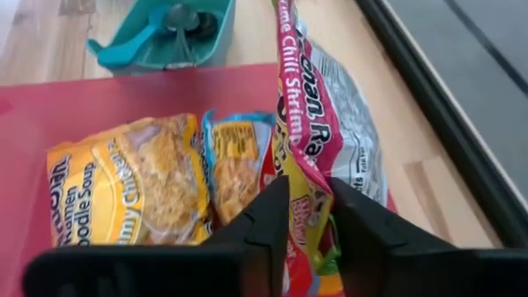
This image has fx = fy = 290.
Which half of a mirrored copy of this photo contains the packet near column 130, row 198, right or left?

Right

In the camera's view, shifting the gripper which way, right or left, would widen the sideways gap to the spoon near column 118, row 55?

Right

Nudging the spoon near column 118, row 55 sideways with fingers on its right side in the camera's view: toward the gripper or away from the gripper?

Away from the gripper

